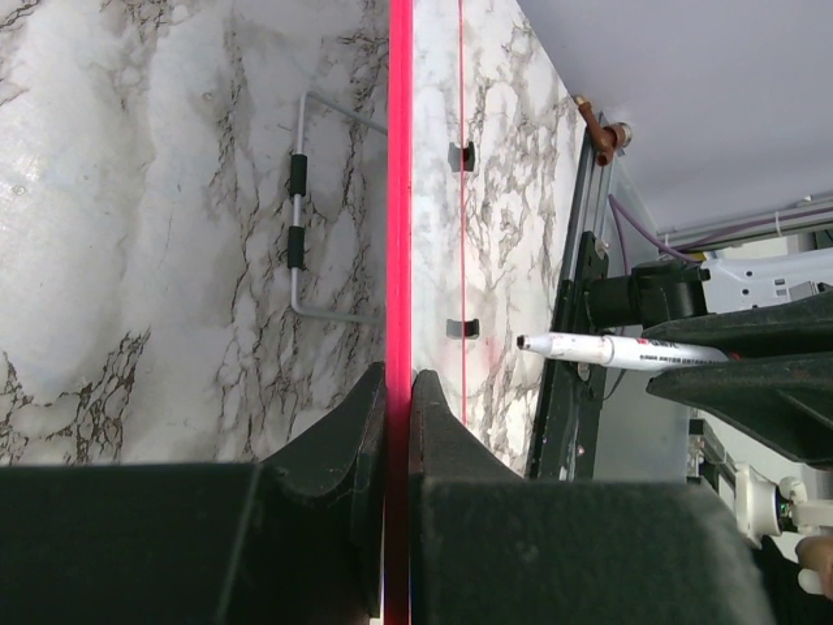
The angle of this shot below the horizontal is 41°.
